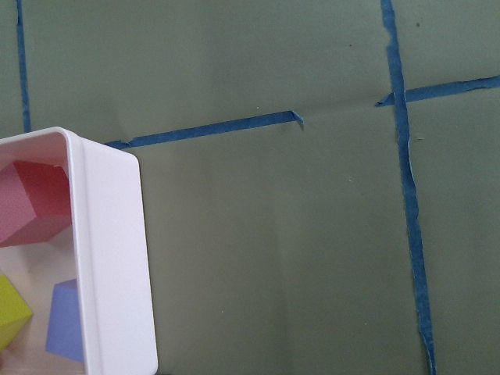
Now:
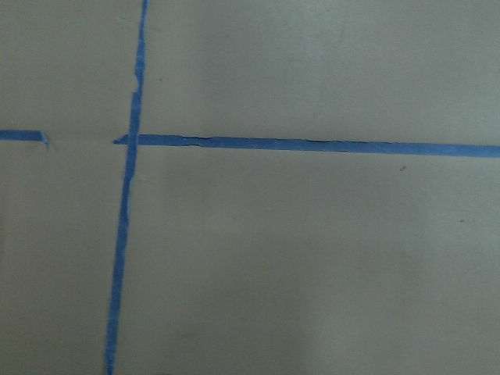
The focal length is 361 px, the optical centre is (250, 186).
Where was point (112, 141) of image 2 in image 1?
[375, 104]
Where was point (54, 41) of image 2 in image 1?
[282, 14]
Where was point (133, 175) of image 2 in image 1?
[410, 135]
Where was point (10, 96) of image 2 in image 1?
[249, 82]
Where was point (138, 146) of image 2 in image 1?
[408, 103]
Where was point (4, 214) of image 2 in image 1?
[271, 203]
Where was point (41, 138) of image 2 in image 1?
[292, 118]
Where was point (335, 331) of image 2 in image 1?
out of view
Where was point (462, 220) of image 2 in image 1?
out of view
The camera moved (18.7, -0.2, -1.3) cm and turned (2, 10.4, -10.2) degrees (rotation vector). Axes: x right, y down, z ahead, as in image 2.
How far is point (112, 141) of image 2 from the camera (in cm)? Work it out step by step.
Same point in image 1: (375, 104)
Lens distortion: small
Without the rotation = (375, 104) rotated by (-2, -10.4, 10.2) degrees = (316, 137)
Disparity in x = 316 − 112 = 204 px
Pixels from centre = 316 − 250 = 66 px
Depth = (focal length × move right − pixels from centre × move ahead) / disparity = (361 × 18.7 − 66 × (-1.3)) / 204 = (6750.7 − (-85.8)) / 204 = 6836.5 / 204 = 33.5 cm
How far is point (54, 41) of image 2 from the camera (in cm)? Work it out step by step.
Same point in image 1: (282, 14)
Lens distortion: small
Without the rotation = (282, 14) rotated by (-2, -10.4, 10.2) degrees = (245, 33)
Disparity in x = 245 − 54 = 191 px
Pixels from centre = 245 − 250 = -5 px
Depth = (focal length × move right − pixels from centre × move ahead) / disparity = (361 × 18.7 − (-5) × (-1.3)) / 191 = (6750.7 − 6.5) / 191 = 6744.2 / 191 = 35.3 cm
